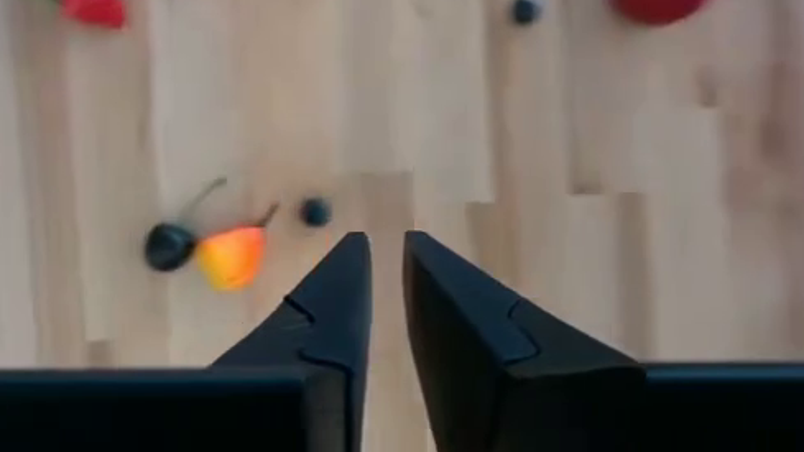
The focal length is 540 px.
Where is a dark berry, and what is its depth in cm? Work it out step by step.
Position in the image: (170, 247)
Endpoints: (145, 241), (193, 253)
Span in pixels = √((193 − 145)² + (253 − 241)²) = 49 px
Actual span ≈ 2.4 cm
Distance = focal length × actual span / span in pixels = 540 × 2.4 / 49 = 26.4 cm
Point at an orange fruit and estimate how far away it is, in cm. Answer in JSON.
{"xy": [229, 258], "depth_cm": 25.9}
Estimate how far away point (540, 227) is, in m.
0.292
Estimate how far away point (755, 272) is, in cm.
29.8
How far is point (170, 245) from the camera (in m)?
0.264
